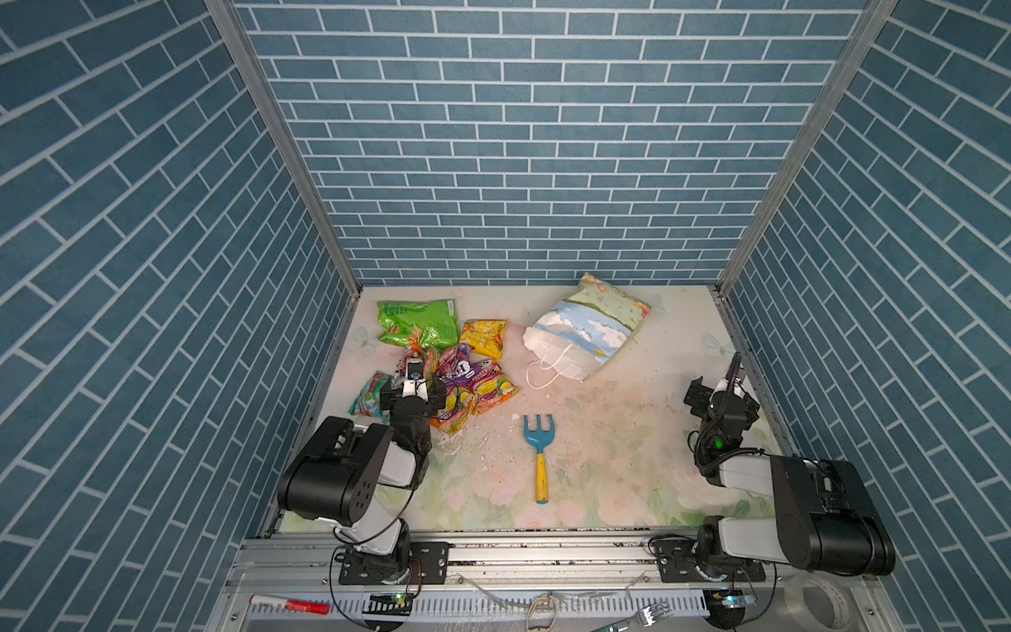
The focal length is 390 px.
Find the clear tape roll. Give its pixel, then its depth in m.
(842, 618), 0.682 m
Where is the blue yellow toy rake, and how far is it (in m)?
(540, 438), 0.896 m
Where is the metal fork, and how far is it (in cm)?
(653, 614), 68.9 cm
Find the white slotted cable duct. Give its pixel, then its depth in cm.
(475, 604), 71.4 cm
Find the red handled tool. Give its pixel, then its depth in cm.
(299, 606), 70.1 cm
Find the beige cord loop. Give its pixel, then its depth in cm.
(546, 629), 66.8 cm
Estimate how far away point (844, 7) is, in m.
0.737
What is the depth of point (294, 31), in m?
0.765
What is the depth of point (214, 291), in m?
0.710
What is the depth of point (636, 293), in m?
1.242
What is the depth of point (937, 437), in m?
0.623
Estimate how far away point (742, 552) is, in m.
0.588
